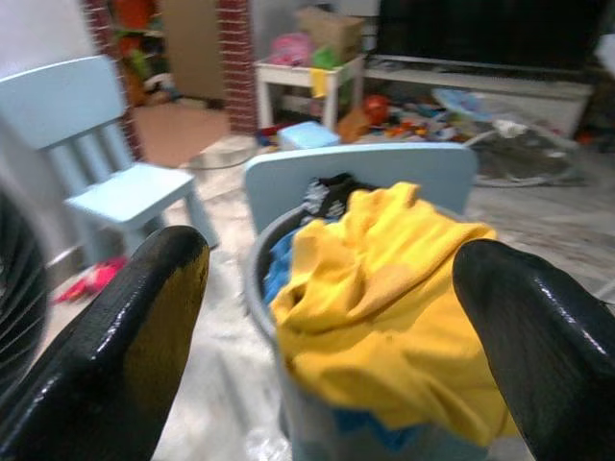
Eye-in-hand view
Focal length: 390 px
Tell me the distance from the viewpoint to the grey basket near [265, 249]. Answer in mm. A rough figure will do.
483 millimetres
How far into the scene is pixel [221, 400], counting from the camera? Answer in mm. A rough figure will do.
956 millimetres
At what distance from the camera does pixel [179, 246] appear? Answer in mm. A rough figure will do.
85 millimetres
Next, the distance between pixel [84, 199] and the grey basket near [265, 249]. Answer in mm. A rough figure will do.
926 millimetres
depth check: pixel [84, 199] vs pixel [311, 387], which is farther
pixel [84, 199]
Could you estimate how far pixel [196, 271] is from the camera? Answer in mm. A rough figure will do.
94 millimetres
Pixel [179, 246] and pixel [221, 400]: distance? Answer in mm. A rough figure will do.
982 millimetres
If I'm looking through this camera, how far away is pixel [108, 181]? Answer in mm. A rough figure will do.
1250 millimetres
